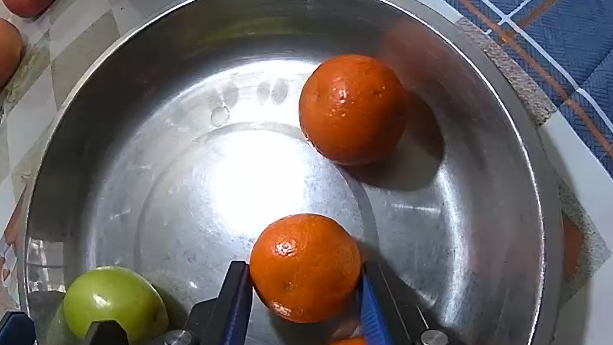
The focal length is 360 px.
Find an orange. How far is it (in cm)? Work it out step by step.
Location: (305, 267)
Opposite edges: (250, 268), (361, 268)
Size in pixels = 361 − 250 = 111 px
Real size ≈ 3.6 cm
Distance from the camera = focal length × real size / size in pixels = 360 × 3.6 / 111 = 11.7 cm
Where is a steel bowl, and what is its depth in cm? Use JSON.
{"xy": [479, 166], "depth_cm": 11.7}
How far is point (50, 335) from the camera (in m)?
0.136
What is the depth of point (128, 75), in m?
0.165
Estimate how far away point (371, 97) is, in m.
0.112
